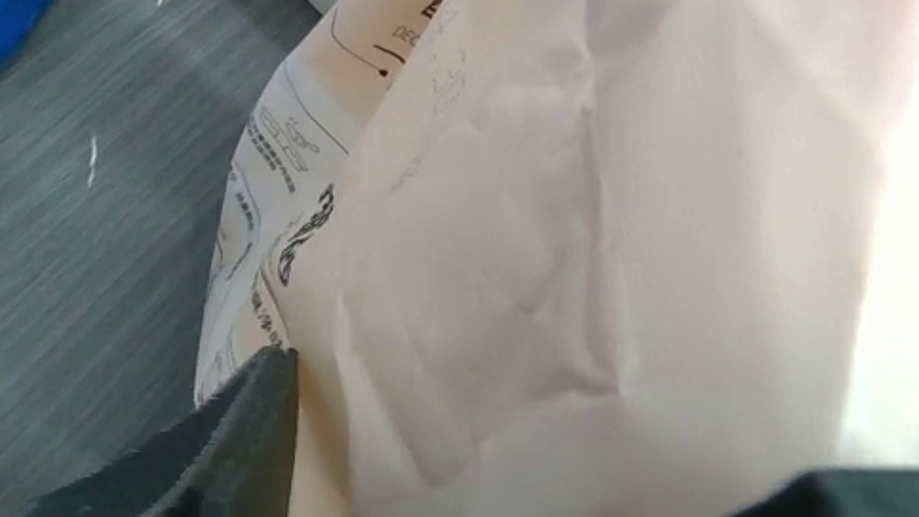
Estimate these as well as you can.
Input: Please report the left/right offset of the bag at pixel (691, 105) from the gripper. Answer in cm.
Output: right 3.1 centimeters
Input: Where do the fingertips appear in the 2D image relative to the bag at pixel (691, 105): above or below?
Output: below
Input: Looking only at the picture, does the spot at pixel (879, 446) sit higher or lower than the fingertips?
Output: lower
